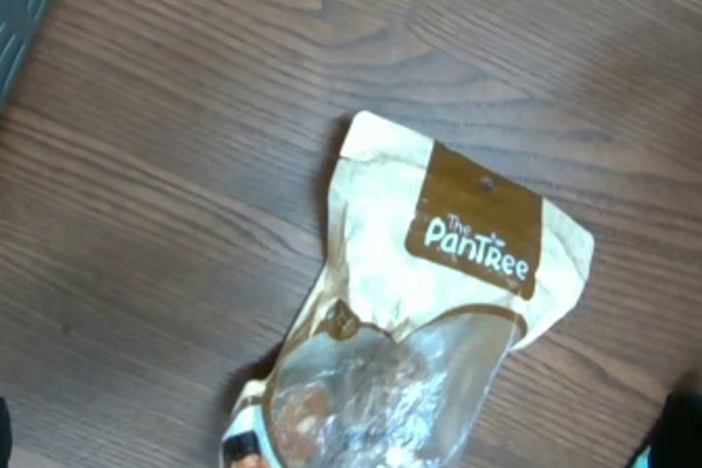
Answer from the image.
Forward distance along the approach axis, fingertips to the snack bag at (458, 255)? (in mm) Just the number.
211
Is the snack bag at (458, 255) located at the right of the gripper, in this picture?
Yes
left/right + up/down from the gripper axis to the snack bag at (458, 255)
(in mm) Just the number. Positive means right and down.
66, 106
